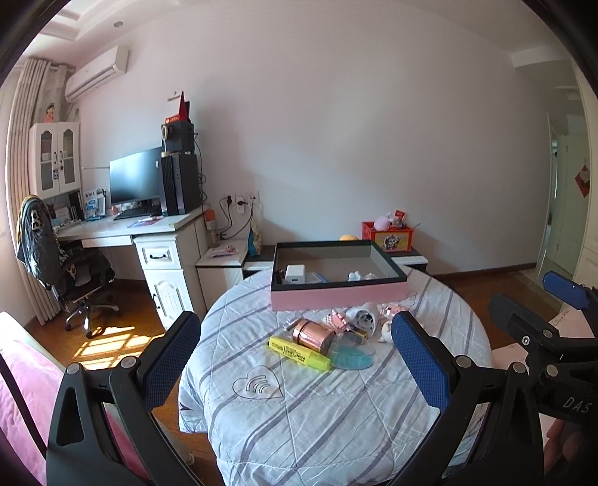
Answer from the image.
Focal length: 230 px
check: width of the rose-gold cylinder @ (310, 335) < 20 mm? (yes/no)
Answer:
No.
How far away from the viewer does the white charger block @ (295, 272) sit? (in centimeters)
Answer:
Close to 47.1 cm.
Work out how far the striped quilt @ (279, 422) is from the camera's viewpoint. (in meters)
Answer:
Close to 0.214 m.
